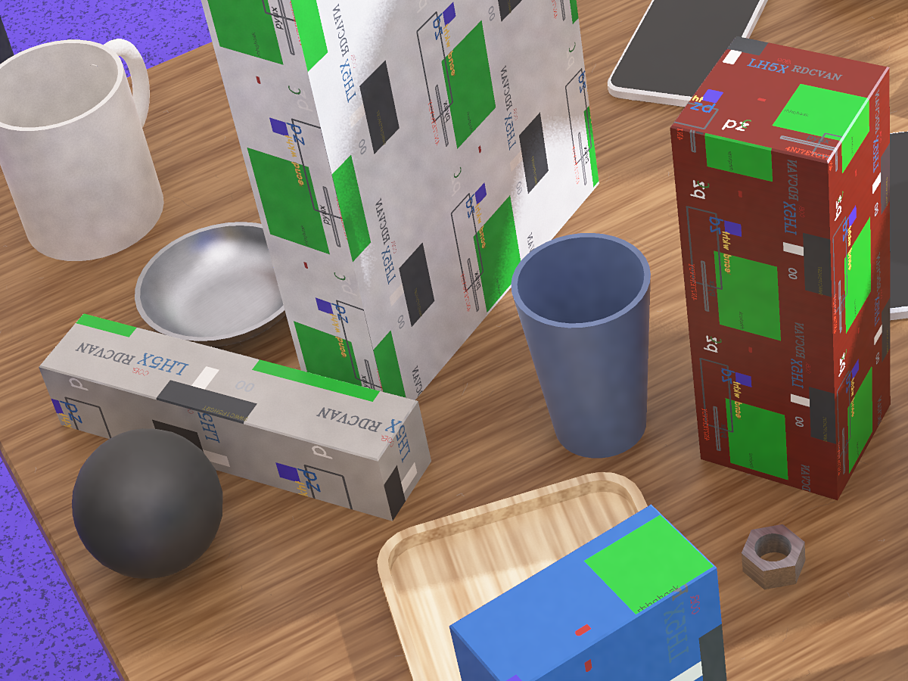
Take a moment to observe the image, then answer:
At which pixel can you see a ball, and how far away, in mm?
(147, 503), 994 mm

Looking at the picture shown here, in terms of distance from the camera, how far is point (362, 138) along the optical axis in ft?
3.246

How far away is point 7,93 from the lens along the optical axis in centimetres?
122.0

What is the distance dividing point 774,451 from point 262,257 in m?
0.330

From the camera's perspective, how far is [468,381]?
3.643ft

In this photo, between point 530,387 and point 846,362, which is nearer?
point 846,362

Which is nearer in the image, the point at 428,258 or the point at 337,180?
the point at 337,180

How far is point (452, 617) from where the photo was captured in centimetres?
99.5

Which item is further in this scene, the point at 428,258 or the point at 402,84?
the point at 428,258

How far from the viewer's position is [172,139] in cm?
129.9

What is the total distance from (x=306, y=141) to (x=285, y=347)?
7.97 inches

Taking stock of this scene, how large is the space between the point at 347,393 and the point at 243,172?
0.259 meters

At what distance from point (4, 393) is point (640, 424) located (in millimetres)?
352

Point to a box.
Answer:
[787,260]

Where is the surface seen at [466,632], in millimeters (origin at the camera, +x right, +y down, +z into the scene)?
(5, 107, 783)

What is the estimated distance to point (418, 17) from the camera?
1.000 m

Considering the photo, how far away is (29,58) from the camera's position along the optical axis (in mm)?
1221

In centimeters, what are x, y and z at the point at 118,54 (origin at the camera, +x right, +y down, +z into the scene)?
(-19.5, -16.6, 123.7)

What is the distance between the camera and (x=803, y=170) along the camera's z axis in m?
0.882
